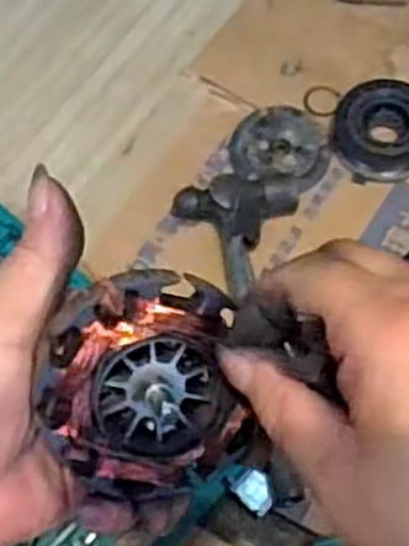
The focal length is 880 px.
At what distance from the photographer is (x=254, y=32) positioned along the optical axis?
1042mm

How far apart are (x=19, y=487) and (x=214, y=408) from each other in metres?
0.073

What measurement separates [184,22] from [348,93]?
234mm

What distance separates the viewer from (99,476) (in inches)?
11.79

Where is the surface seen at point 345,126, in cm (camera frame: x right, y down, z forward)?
(15.0, -15.3, 94.6)

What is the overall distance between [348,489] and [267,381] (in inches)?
1.74

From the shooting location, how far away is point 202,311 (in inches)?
11.51

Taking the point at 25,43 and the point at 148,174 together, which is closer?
the point at 148,174

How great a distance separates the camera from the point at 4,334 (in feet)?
0.924

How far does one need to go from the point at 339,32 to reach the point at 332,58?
0.040 m

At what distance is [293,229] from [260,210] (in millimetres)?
44

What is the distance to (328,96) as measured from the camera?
0.986 m

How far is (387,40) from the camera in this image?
1.025 metres

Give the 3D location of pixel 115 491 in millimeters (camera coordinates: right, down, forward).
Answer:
(-31, 76, 304)

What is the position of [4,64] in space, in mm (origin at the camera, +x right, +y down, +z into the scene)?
(-226, -234, 1068)

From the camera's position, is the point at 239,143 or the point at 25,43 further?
the point at 25,43

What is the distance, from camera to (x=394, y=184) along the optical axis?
3.059 feet

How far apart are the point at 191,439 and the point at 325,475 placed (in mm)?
72

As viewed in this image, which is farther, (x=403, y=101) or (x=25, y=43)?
(x=25, y=43)

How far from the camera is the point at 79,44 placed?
1.081 metres

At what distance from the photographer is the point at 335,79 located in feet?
3.264
